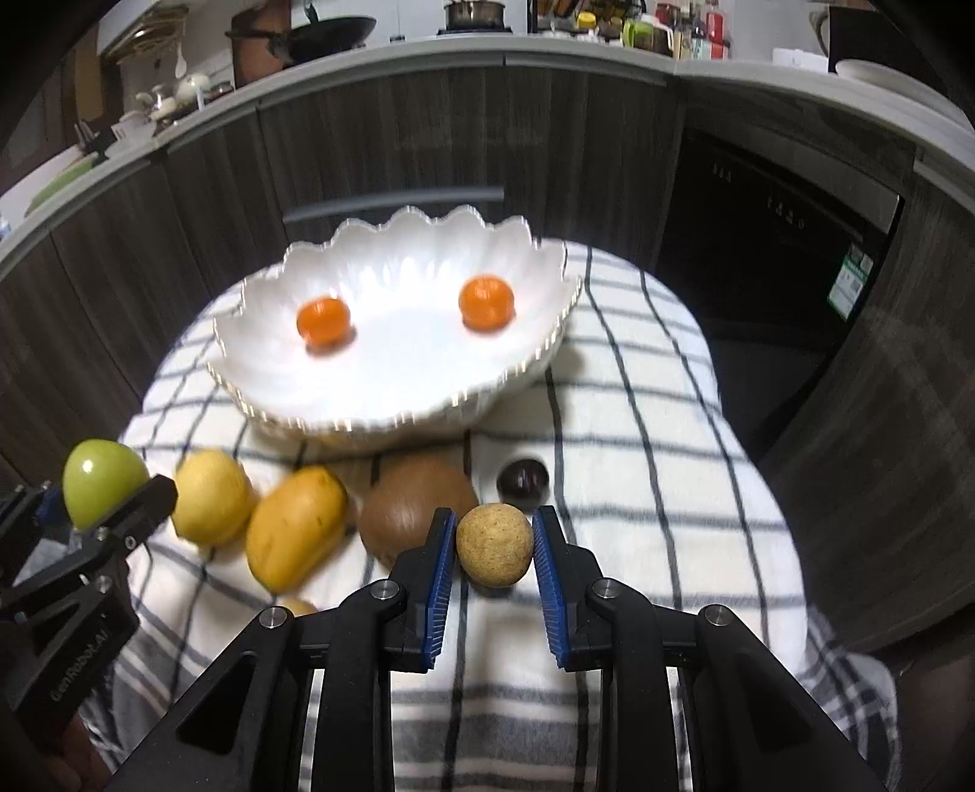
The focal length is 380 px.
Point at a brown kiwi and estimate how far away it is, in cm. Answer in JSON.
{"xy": [418, 512], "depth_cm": 16.4}
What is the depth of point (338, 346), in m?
0.30
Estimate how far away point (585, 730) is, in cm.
13.0
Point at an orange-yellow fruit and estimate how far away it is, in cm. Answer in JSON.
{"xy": [296, 527], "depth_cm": 17.0}
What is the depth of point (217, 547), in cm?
18.7
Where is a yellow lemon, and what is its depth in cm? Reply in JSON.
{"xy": [211, 497], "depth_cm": 16.6}
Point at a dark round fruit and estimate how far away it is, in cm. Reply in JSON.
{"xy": [523, 482], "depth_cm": 20.3}
